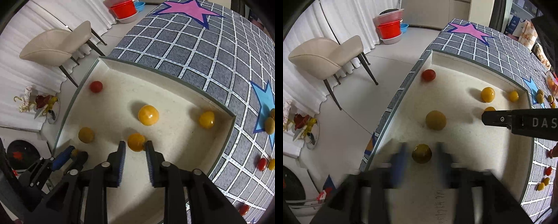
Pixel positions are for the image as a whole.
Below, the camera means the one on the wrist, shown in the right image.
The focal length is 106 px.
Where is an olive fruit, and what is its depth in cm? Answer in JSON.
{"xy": [421, 153], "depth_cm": 10.7}
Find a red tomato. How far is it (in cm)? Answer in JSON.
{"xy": [428, 75], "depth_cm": 15.8}
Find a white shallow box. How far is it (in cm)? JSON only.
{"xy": [480, 64], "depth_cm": 14.6}
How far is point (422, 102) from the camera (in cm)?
15.5
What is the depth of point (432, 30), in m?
1.315
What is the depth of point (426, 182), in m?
0.111
